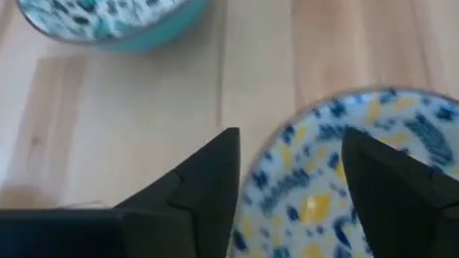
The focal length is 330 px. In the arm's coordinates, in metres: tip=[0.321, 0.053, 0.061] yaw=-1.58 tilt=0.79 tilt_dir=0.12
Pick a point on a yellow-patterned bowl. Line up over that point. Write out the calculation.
Yellow-patterned bowl: at (315, 171)
Where the gripper would land: (297, 172)
Offset right in the picture ≈ 0.009 m
Offset up in the picture ≈ 0.000 m
Picture right, in the arm's axes = (cos(yaw), sin(yaw)) = (cos(-1.58), sin(-1.58)) = (-0.009, -1.000)
Picture up, in the arm's axes = (-sin(yaw), cos(yaw)) = (1.000, -0.009)
Move = offset right * picture right + offset up * picture up = 0.009 * (-0.009, -1.000) + 0.000 * (1.000, -0.009) = (0.000, -0.009) m
Goal = tip + move = (0.321, 0.053) + (0.000, -0.009) = (0.321, 0.044) m
Length of the move = sqrt(0.000^2 + (-0.009)^2) = 0.009 m
Lined up already (within 0.02 m)? 0.009 < 0.02, so yes
